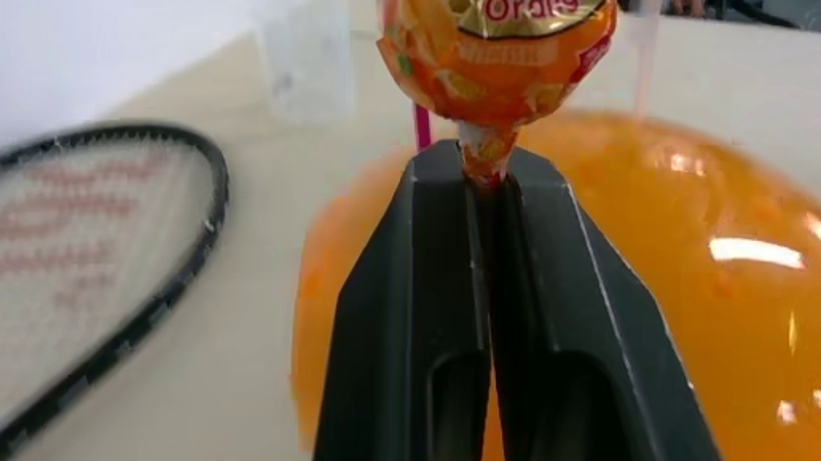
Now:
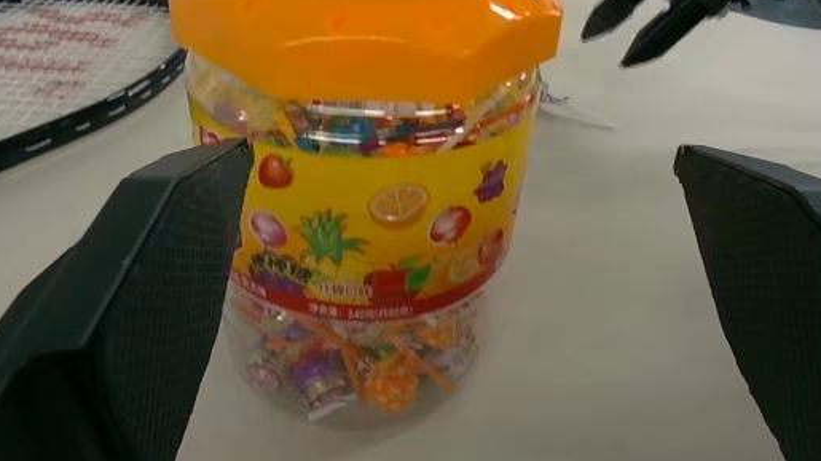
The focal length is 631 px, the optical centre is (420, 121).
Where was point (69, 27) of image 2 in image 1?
[79, 191]
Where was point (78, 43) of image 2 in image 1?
[94, 214]
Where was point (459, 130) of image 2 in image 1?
out of view
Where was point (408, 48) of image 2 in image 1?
out of view
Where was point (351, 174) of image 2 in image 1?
out of view
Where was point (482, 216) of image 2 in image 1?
out of view
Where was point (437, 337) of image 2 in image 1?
out of view
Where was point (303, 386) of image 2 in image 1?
out of view
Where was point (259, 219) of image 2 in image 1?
out of view
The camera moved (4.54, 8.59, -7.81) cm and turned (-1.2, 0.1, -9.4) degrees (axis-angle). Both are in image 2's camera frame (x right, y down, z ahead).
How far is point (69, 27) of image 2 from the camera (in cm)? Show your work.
Match in image 1: (79, 191)
Lens distortion: small
Without the rotation = (79, 191) rotated by (1.2, -0.1, 9.4) degrees = (72, 121)
Disparity in y = 121 - 27 = 94 px
Pixels from centre = 121 - 121 = 0 px
Depth = (focal length × move down - pixels from centre × move ahead) / disparity = (631 × 8.59 - 0 × (-7.81)) / 94 = (5420.29 - 0) / 94 = 5420.29 / 94 = 57.7 cm
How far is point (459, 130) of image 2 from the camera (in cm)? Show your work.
Match in image 1: out of view, so can't triangulate
Depth ≈ 19.3 cm
